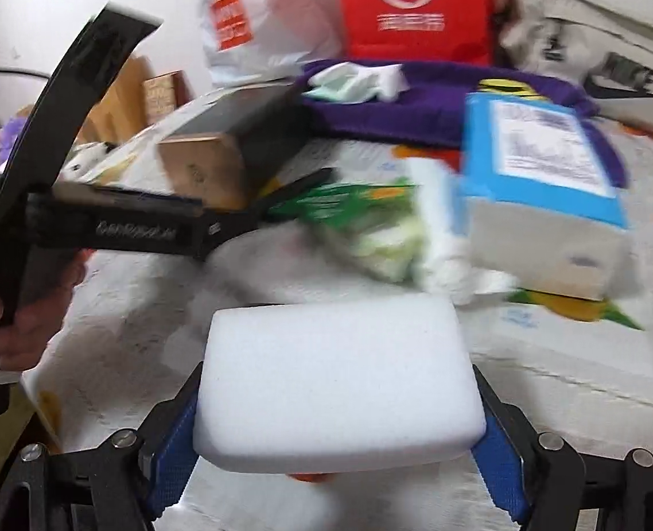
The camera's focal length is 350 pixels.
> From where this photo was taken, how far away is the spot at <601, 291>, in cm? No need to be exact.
15 centimeters
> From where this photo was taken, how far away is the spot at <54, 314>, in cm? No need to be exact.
14 centimeters
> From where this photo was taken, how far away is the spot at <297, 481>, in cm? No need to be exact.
12 centimeters
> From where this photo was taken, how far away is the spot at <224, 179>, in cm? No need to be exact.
25 centimeters
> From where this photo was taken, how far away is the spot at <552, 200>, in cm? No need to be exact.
14 centimeters
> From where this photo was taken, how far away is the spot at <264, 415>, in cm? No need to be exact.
8 centimeters
